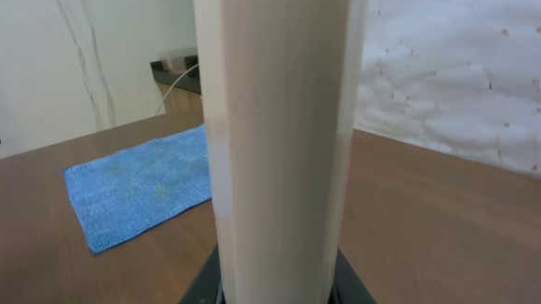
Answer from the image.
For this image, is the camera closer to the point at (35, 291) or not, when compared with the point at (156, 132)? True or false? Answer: true
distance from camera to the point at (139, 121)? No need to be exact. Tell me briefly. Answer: 81 centimetres.
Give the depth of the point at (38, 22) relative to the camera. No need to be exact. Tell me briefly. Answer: Looks like 126 centimetres.
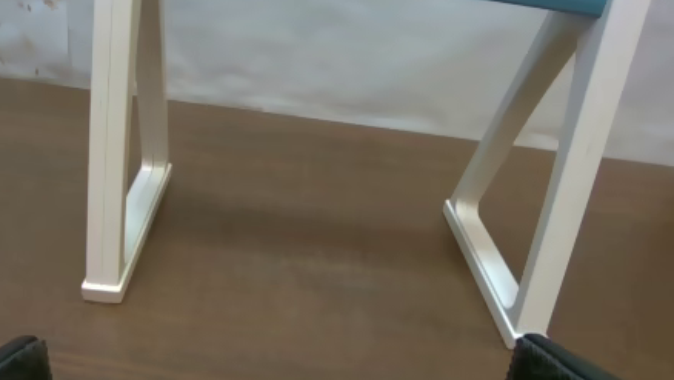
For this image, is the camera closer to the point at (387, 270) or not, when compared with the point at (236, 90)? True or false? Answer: true
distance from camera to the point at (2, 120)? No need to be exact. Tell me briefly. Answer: 47 centimetres.
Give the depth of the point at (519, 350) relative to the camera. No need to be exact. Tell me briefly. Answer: Looks like 10 centimetres.
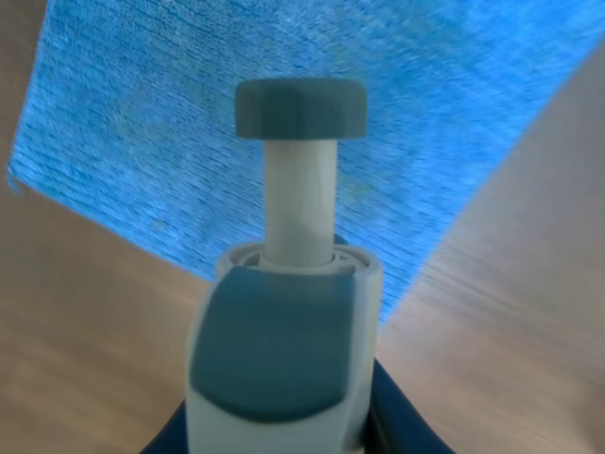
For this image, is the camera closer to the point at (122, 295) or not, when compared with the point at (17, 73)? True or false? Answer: false
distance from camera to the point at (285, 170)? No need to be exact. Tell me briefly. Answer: 7 centimetres.
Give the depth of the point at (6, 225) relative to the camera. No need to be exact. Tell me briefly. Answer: Looks like 29 centimetres.
